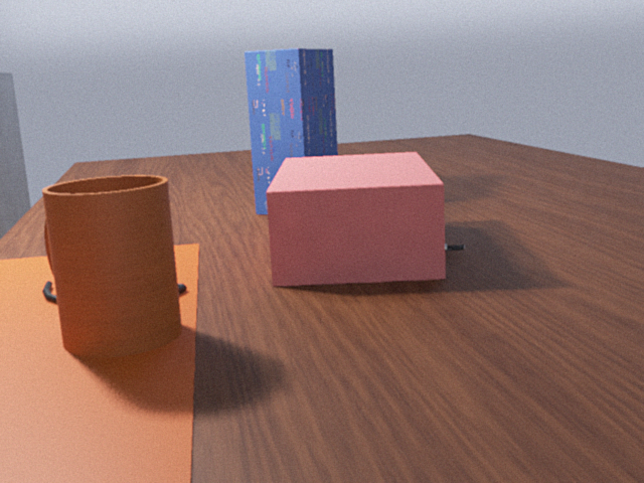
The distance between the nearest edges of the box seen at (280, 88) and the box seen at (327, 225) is 0.08 m.
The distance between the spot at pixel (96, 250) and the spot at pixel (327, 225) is 0.22 m.
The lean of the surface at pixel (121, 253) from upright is 0°.
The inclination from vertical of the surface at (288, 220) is 0°.
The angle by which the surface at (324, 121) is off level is 90°.
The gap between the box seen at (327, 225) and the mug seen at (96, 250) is 0.11 m.
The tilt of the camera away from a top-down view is 77°.
